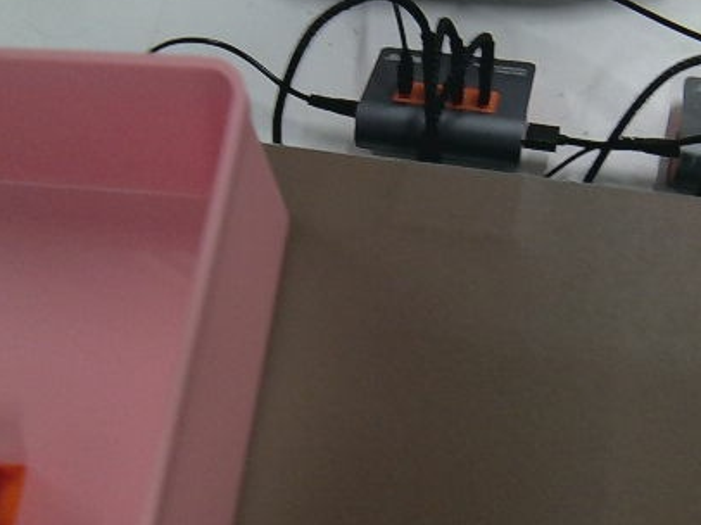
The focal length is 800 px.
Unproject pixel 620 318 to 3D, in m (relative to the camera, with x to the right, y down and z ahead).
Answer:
(0.108, 0.022, 0.315)

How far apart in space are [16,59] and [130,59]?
41 mm

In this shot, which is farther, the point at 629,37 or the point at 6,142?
the point at 629,37

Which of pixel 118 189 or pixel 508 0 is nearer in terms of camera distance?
pixel 118 189

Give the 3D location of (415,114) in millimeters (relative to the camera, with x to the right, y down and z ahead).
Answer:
(36, -82, 445)

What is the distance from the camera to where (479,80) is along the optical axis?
1.406ft

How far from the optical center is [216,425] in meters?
0.27

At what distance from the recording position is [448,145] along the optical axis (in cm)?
44.1

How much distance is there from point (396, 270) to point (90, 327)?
0.436 ft

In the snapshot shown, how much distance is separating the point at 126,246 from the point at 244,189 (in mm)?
113

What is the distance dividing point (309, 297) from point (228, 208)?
0.10 meters

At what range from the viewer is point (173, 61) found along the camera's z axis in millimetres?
260

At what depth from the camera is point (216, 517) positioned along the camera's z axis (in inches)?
11.22

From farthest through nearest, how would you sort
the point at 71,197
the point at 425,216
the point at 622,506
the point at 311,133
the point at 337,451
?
the point at 311,133 > the point at 71,197 > the point at 425,216 > the point at 337,451 > the point at 622,506

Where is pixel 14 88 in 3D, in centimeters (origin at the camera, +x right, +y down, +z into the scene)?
(-11.9, -6.1, 29.0)

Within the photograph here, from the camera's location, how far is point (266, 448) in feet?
1.05

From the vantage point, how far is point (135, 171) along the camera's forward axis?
0.34 metres

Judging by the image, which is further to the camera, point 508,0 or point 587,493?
point 508,0

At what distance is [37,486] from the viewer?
32.7 centimetres

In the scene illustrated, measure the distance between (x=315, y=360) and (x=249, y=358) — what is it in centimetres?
3.6

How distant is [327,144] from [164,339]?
0.615ft

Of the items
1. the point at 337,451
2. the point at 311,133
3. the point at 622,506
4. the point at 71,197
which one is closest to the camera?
the point at 622,506

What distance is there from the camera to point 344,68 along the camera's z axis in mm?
500
